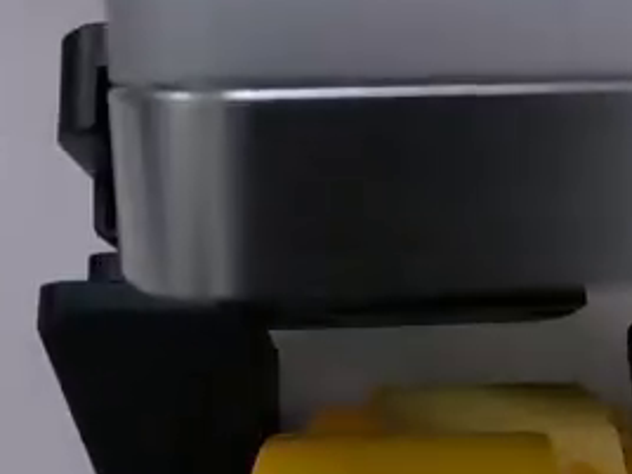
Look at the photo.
Give the depth of the spot at pixel <326, 71> relative to the camera. Tell me briefly.
Depth: 2.0in.
the spot at pixel <553, 411> further than 2in from cam
Yep.
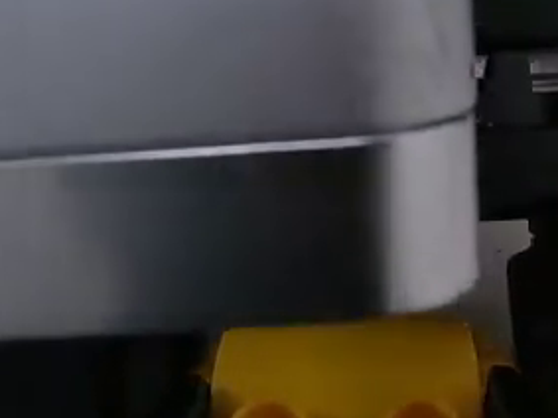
Give the depth of the spot at pixel <509, 140> relative to the camera. Tell me briefly.
Depth: 3.4in.
the spot at pixel <117, 286> further than 3in from cam
Nope.
